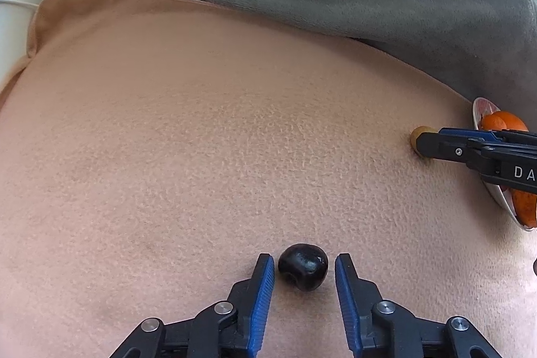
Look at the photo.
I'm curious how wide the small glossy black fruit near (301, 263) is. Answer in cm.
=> around 2.4 cm
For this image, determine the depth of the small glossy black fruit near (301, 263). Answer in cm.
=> around 11.4 cm
